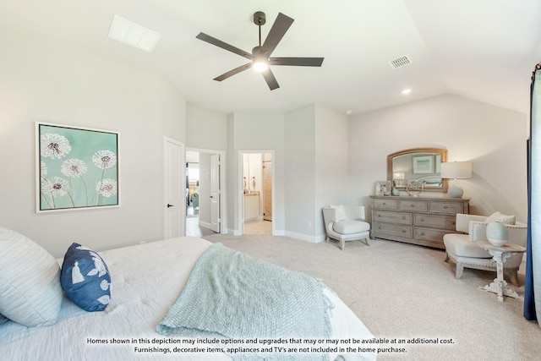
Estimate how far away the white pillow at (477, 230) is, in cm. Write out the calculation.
Endpoints: (477, 221), (477, 241)
True size: about 25.1 cm
Apparent size = 241 - 221 = 20 px
Focal length: about 220 px
Distance from the camera = focal length * true size / apparent size = 220 * 25.1 / 20 = 276.1 cm
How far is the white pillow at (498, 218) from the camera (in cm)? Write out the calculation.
Endpoints: (484, 220), (515, 222)
True size: about 39.0 cm
Apparent size = sqrt((515 - 484)^2 + (222 - 220)^2) = 31 px
Distance from the camera = focal length * true size / apparent size = 220 * 39.0 / 31 = 276.8 cm
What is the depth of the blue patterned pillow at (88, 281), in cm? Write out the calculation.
Endpoints: (86, 247), (86, 311)
True size: about 32.7 cm
Apparent size = 311 - 247 = 64 px
Distance from the camera = focal length * true size / apparent size = 220 * 32.7 / 64 = 112.4 cm
